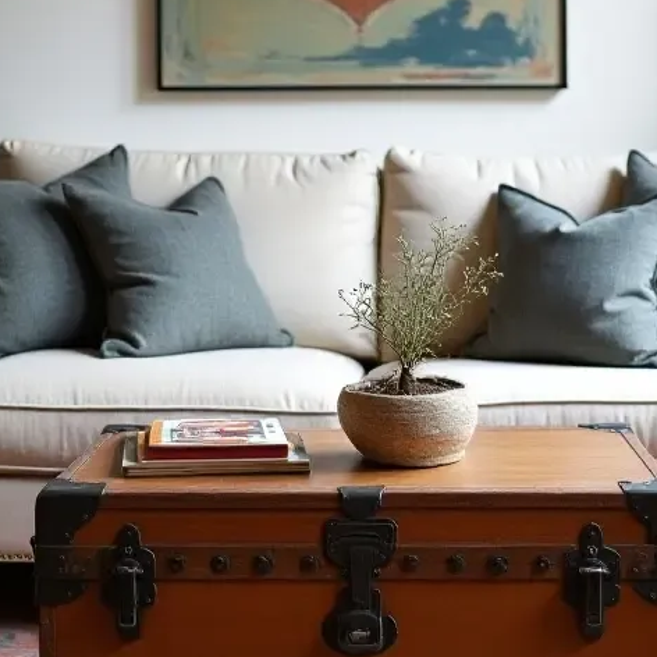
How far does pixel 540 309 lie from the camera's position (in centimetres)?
348

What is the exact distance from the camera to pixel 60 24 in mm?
4194

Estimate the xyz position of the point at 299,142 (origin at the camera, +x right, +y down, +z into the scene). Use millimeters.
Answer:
(-76, -491, 4232)

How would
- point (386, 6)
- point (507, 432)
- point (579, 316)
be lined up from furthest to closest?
point (386, 6) → point (579, 316) → point (507, 432)

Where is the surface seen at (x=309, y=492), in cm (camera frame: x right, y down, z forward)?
(-3, 23, 233)

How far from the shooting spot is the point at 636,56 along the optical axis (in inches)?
164

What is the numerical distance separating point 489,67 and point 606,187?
0.51m

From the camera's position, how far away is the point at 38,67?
4.21 meters

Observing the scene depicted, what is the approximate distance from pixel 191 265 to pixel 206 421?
0.98 metres

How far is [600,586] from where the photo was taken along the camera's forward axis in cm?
229

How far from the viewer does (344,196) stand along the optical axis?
3924 millimetres

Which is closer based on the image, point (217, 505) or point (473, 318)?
point (217, 505)

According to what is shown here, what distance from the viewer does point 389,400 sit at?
2.42m

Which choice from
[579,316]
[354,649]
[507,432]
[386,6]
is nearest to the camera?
[354,649]

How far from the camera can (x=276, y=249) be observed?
12.7 ft

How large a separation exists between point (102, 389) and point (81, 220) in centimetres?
52

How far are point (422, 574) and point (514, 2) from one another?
2198mm

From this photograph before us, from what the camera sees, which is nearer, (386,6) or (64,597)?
(64,597)

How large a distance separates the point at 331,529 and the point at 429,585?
0.53ft

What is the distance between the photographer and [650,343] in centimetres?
342

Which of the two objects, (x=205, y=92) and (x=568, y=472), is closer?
(x=568, y=472)

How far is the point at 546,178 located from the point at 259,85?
2.69 feet

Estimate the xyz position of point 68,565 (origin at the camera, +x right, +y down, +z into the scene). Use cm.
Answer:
(-37, 34, 234)
